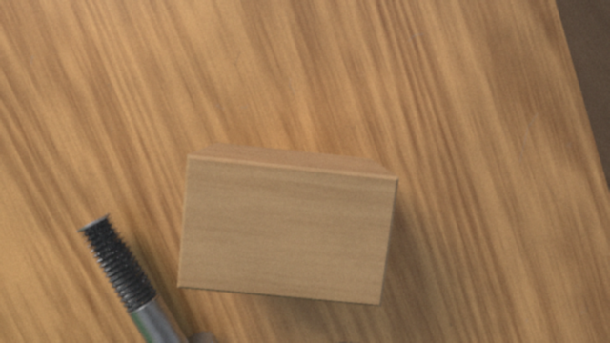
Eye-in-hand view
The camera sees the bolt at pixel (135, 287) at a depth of 148 mm.
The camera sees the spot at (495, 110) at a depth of 161 mm.
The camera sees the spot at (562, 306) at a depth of 172 mm.
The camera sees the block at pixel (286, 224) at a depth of 117 mm.
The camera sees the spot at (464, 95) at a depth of 160 mm.
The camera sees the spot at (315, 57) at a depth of 157 mm.
